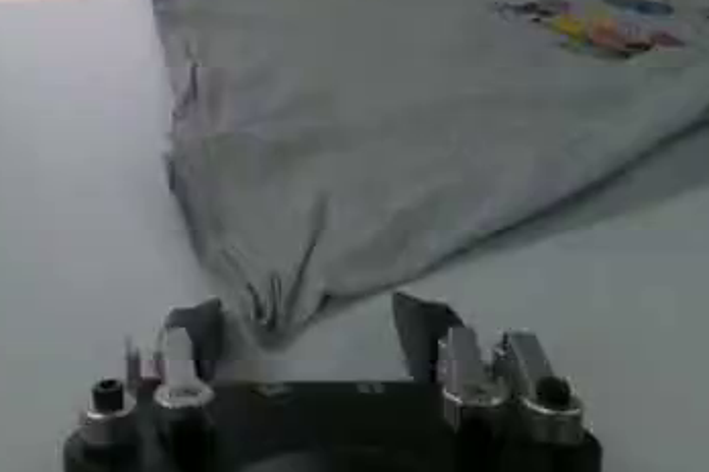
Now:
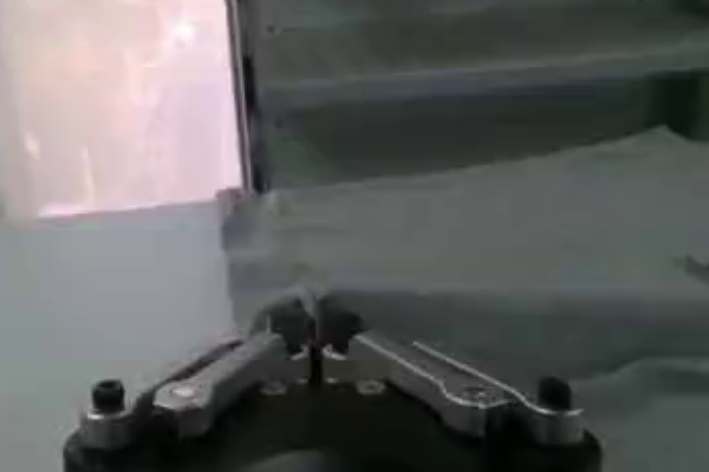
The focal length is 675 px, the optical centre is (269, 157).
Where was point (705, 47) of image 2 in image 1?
out of view
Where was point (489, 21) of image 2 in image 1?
out of view
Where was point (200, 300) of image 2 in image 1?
[135, 36]
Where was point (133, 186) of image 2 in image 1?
hidden
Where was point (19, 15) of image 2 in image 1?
out of view
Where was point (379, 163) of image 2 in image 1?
hidden
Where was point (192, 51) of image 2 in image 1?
out of view
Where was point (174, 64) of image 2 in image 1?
out of view
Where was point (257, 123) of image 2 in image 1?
out of view
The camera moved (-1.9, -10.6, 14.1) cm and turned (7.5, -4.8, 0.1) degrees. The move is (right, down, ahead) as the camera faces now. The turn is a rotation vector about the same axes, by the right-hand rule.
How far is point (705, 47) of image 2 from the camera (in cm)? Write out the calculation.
In image 1: out of view, so can't triangulate
Estimated depth ≈ 108.3 cm
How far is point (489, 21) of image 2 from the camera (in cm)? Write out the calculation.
In image 1: out of view, so can't triangulate
Estimated depth ≈ 133.8 cm
